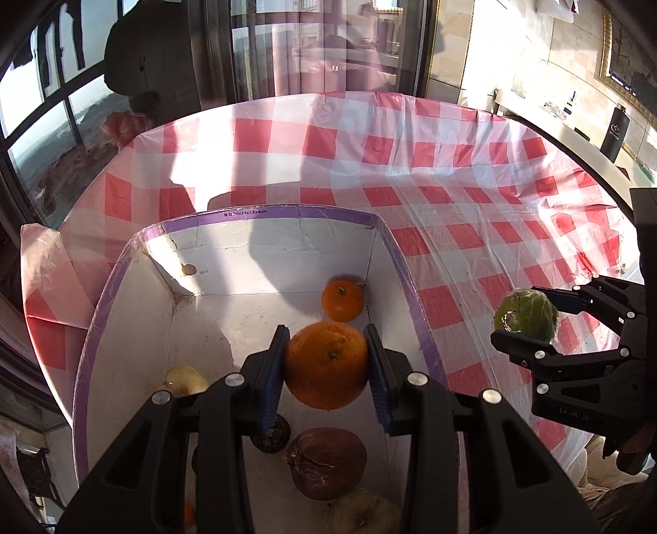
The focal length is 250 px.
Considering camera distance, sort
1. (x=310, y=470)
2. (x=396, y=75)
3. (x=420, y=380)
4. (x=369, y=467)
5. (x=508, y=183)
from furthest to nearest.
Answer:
(x=396, y=75) > (x=508, y=183) > (x=369, y=467) > (x=310, y=470) > (x=420, y=380)

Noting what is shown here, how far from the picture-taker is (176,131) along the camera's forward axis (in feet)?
0.933

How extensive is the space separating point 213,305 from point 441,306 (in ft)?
0.915

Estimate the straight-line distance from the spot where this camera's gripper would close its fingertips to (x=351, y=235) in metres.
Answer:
0.123

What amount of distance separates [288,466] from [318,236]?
0.733 ft

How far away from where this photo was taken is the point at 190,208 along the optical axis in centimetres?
33.0

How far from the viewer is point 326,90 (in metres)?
0.560

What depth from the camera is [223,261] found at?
0.841 ft

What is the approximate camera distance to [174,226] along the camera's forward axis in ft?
0.680

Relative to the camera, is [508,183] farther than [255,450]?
Yes

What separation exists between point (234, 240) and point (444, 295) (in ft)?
0.844

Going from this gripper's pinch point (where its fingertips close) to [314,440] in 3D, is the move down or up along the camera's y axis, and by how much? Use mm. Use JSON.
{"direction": "down", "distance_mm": 91}

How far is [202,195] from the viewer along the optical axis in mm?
338

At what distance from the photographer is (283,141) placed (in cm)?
36.0

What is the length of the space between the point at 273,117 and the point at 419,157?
29.2cm

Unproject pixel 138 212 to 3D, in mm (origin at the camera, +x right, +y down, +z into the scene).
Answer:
(-256, -78, 268)

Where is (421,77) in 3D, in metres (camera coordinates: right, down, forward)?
(0.252, -0.520, 0.499)

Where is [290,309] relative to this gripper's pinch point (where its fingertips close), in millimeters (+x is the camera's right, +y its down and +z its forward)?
(-41, 10, 152)

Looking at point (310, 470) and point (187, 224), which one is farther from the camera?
point (187, 224)

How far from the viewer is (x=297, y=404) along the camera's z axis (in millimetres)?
221

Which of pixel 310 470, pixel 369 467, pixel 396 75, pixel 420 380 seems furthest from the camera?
pixel 396 75

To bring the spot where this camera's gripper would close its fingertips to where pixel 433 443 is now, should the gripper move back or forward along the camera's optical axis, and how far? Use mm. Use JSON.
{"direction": "back", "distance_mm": 82}

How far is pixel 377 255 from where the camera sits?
227 millimetres

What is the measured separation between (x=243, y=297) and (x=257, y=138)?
0.241 m

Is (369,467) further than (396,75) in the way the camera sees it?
No

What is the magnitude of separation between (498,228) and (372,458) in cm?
42.8

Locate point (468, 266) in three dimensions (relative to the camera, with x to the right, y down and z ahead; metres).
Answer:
(0.208, -0.006, 0.332)
